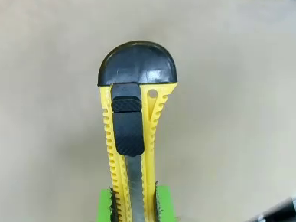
Query: For this image, determine the depth of the yellow-and-black utility knife at (134,165). (Unit: centimetres) Format: JSON
Result: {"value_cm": 12.6}
Query: The surface at (60,178): more than 20 cm from the lens or not? Format: JSON
Result: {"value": true}
Query: What's the depth of the surface at (31,14) in this frame? (Unit: centimetres) Format: JSON
Result: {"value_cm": 20.5}
